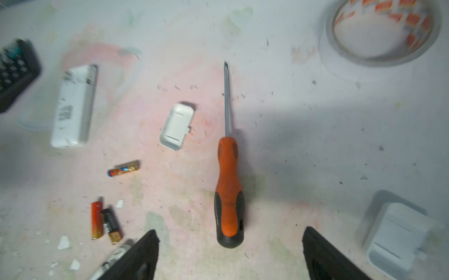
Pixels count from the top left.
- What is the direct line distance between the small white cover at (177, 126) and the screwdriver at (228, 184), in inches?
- ~4.3 inches
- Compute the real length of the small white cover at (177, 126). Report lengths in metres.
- ~0.058 metres
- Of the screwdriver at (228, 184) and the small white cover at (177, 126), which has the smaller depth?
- The screwdriver
